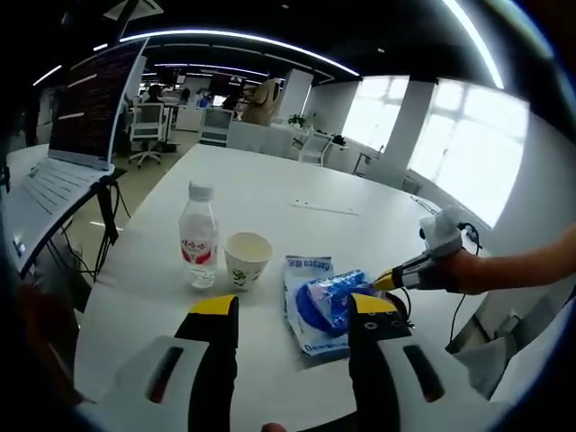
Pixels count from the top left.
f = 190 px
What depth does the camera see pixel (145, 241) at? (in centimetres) around 29.9 cm
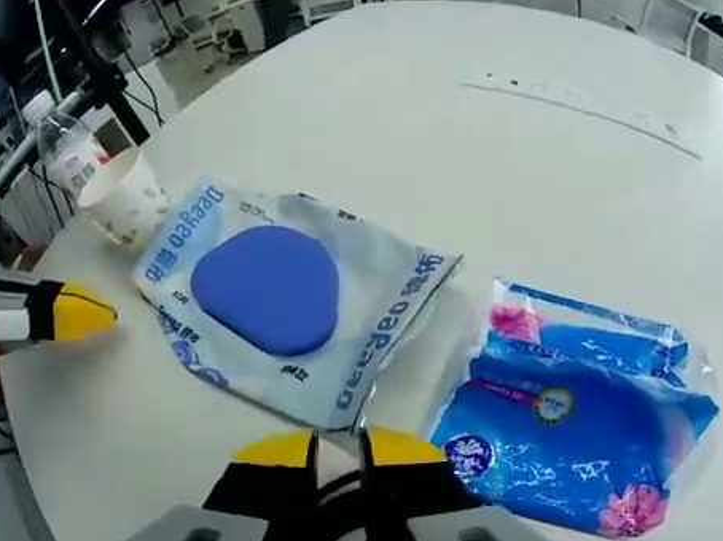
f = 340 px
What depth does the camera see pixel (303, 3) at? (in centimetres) around 221.6 cm
